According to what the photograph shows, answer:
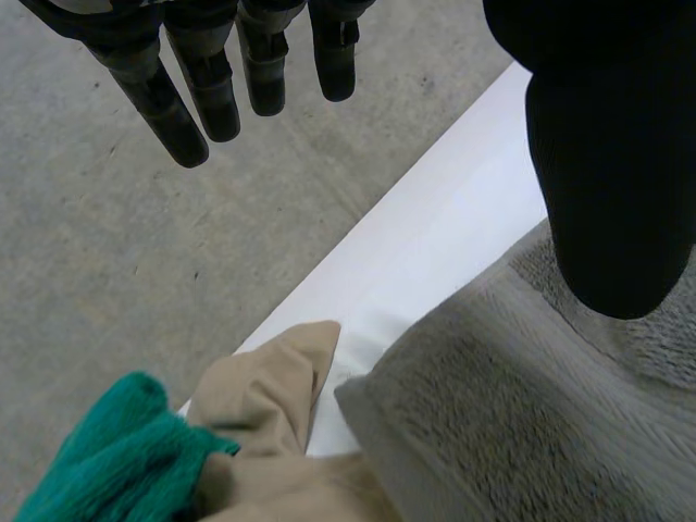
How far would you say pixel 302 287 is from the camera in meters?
0.533

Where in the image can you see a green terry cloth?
(121, 458)

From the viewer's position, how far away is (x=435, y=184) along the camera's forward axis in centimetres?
48.8

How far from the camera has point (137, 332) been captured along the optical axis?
1.606 feet

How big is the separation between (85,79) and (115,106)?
0.037 m

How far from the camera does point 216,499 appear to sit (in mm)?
233

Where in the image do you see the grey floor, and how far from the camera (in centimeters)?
(110, 273), 47.4 centimeters

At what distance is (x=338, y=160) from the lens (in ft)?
1.893

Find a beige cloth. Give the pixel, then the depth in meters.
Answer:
(273,393), 0.291 meters

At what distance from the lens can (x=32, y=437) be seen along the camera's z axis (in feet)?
1.488

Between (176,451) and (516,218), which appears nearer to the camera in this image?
(176,451)

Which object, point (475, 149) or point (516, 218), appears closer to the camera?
point (516, 218)

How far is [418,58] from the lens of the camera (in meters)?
0.615

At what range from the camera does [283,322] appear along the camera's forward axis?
488 millimetres

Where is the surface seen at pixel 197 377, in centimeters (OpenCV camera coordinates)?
(-18.5, 13.9, 52.0)

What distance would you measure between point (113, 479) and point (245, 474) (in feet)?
0.254

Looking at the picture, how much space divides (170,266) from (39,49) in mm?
256

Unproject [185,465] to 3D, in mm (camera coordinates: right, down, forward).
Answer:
(-79, 97, 205)

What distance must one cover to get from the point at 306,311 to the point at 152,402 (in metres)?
0.233
